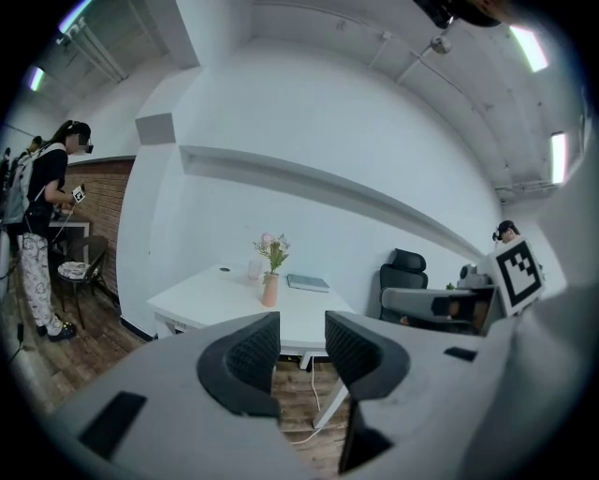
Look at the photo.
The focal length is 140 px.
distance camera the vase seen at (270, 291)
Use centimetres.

52.3 cm

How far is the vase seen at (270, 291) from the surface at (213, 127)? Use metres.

1.056 m

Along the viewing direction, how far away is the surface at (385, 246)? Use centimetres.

106.3 cm

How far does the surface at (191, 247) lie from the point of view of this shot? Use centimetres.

86.1 cm

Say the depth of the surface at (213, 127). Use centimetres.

70.0 cm

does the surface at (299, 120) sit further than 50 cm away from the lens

yep

